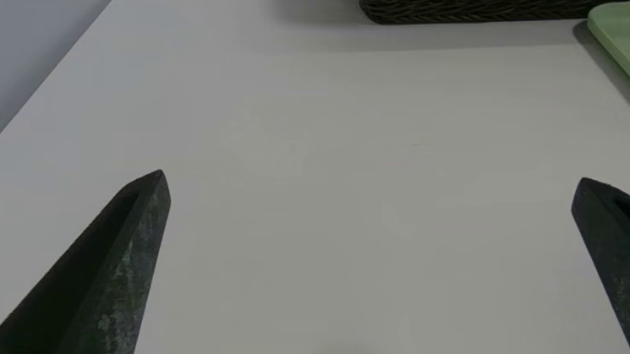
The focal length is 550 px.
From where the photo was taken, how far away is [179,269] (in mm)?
257

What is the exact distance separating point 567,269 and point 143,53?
36.1cm

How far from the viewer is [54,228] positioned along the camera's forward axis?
11.27 inches

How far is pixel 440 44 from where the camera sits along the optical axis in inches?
17.06

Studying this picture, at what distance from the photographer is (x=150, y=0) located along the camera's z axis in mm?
553

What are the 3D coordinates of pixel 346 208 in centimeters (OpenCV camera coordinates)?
(1.7, 1.7, 28.4)

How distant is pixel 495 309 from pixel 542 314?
0.064ft

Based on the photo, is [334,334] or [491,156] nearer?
[334,334]

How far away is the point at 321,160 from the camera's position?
32.0 centimetres

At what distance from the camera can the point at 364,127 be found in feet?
1.128

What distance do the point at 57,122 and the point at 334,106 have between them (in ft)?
0.618

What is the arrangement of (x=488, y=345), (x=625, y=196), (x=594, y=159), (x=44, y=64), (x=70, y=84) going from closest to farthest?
(x=625, y=196) < (x=488, y=345) < (x=594, y=159) < (x=70, y=84) < (x=44, y=64)

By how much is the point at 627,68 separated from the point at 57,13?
0.451m

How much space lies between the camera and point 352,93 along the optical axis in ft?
1.247

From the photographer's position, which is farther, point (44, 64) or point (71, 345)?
point (44, 64)

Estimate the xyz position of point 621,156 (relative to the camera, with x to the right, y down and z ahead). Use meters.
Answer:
(0.174, -0.011, 0.304)

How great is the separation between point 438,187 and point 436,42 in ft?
0.605

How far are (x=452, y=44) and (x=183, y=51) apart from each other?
0.216 metres

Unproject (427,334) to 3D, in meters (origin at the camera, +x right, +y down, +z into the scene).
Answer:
(0.046, 0.064, 0.218)

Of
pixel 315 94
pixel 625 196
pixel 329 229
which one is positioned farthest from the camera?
pixel 315 94

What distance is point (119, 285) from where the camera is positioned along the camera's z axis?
3.64 inches

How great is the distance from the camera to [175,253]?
0.871 feet

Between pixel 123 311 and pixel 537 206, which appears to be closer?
pixel 123 311
